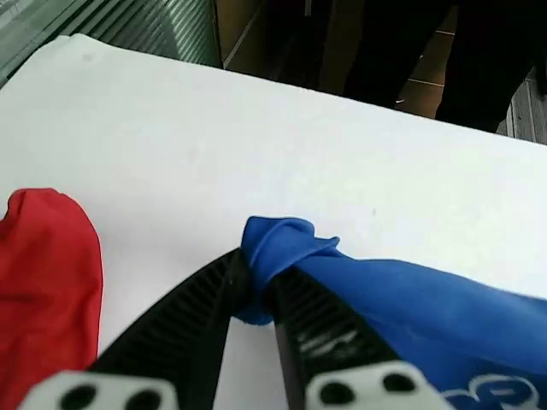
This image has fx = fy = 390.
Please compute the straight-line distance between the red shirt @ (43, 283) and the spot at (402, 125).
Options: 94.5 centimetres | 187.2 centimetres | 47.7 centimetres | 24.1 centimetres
47.7 centimetres

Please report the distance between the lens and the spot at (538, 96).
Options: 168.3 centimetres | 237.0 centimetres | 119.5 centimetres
168.3 centimetres

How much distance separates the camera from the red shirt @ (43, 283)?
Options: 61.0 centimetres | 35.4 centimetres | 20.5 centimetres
35.4 centimetres

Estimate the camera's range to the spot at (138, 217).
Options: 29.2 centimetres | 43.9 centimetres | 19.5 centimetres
43.9 centimetres

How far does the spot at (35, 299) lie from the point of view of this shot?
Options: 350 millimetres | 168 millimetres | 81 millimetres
350 millimetres

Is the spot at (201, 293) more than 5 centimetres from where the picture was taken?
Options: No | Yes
Yes

